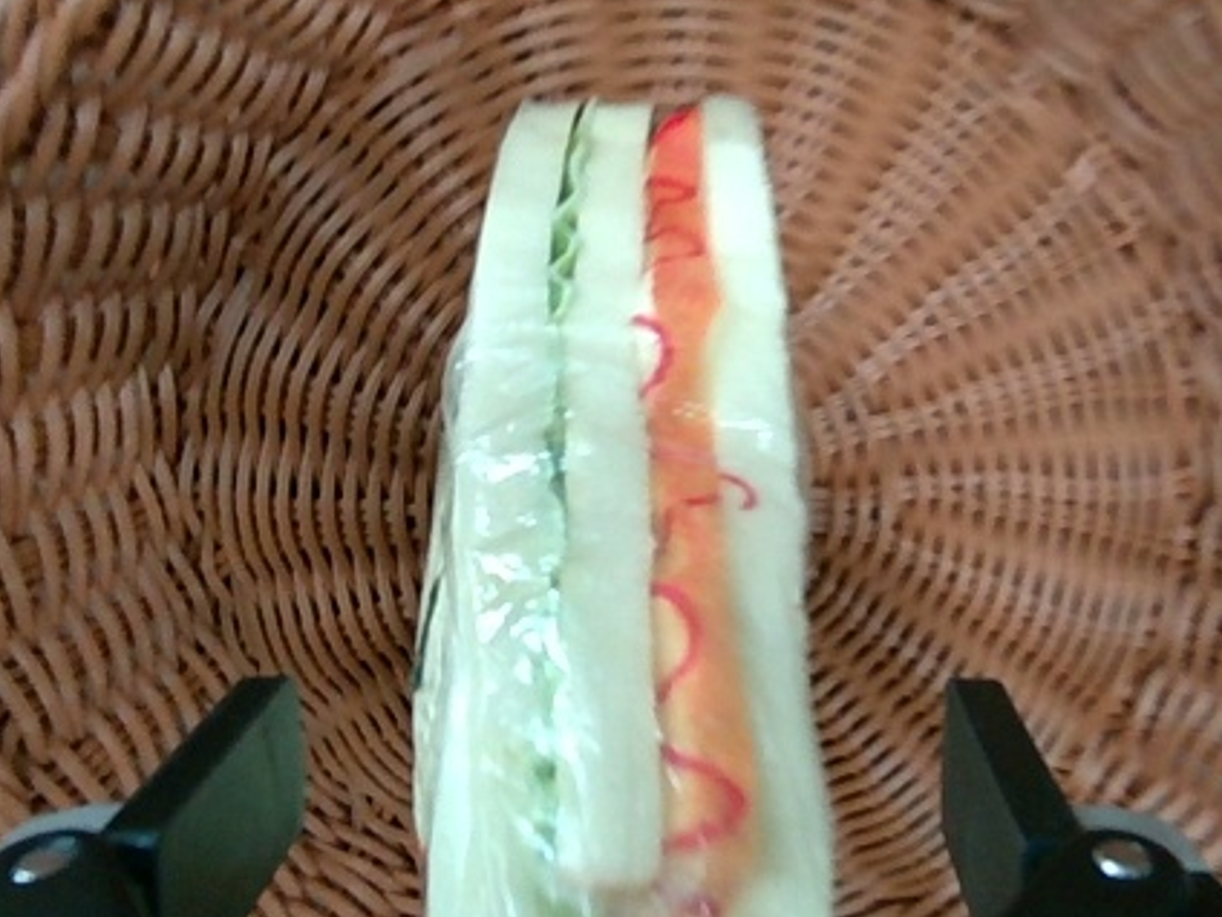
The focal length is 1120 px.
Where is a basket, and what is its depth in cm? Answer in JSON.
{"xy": [1139, 211], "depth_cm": 23.3}
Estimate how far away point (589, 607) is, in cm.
14.5
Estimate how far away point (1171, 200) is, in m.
0.229
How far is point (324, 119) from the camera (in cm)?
22.8
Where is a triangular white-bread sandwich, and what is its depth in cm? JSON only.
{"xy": [626, 586], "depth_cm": 14.7}
